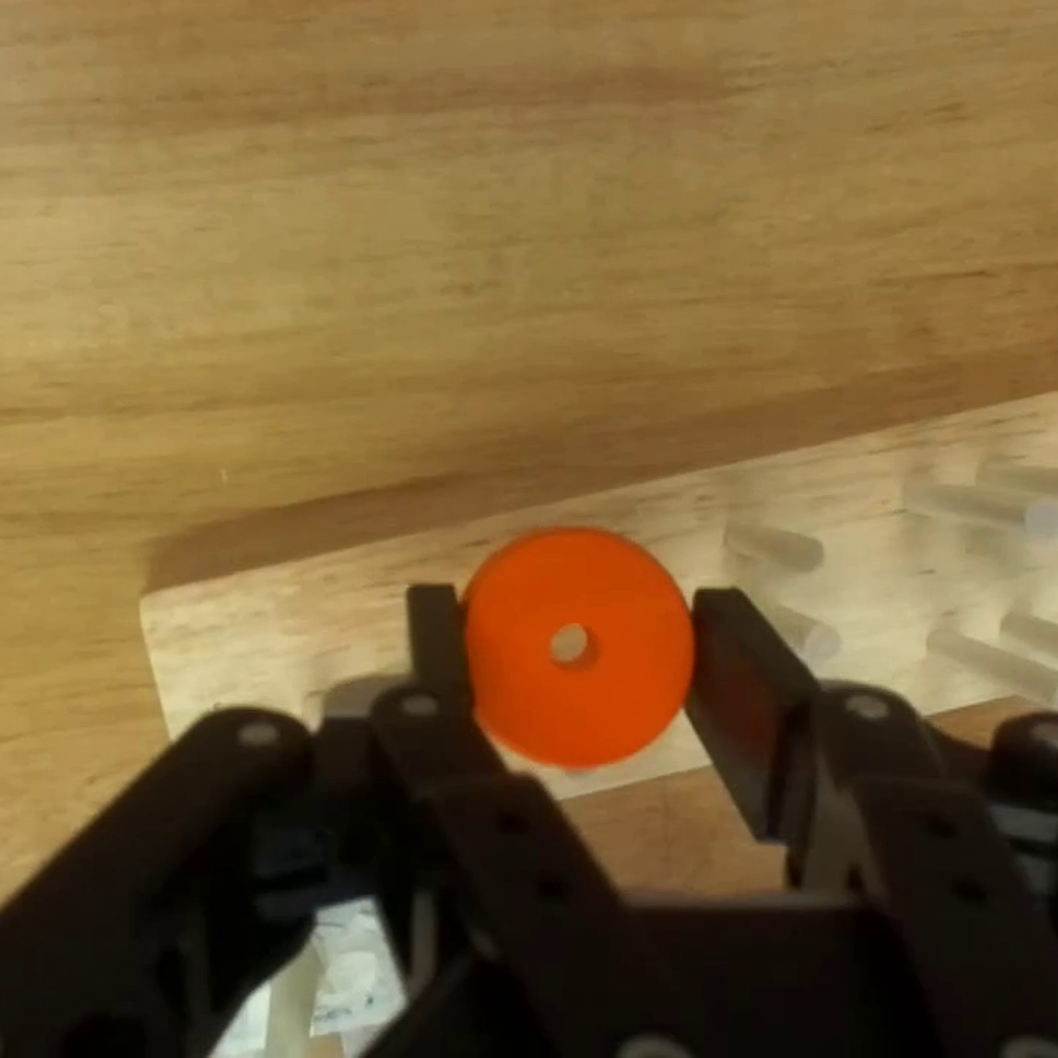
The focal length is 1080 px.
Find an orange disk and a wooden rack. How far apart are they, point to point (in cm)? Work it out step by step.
Orange disk: pixel (622, 656), depth: about 16.5 cm
Wooden rack: pixel (876, 573), depth: about 19.5 cm
Difference across the image: about 5.4 cm
Depth difference = 19.5 - 16.5 = 3.0 cm
Straight-line distance = sqrt(difference across the image^2 + depth difference^2) = sqrt(5.4^2 + 3.0^2) = 6.2 cm
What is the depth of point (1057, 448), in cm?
19.3
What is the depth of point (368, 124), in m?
0.191
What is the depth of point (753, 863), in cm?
21.0
